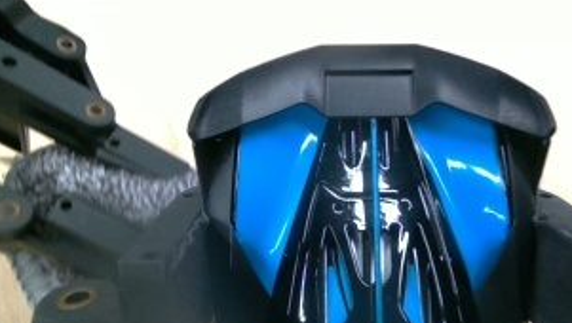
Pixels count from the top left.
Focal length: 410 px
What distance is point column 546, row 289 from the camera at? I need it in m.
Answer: 0.072 metres
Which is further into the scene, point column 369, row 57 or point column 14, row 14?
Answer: point column 14, row 14
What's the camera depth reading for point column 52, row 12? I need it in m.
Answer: 0.388 metres
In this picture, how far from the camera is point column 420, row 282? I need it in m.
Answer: 0.073 metres
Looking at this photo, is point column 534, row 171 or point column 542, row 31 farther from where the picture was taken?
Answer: point column 542, row 31
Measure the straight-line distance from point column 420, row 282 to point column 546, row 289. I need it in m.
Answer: 0.024 metres
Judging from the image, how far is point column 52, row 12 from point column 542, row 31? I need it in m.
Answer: 0.399 metres
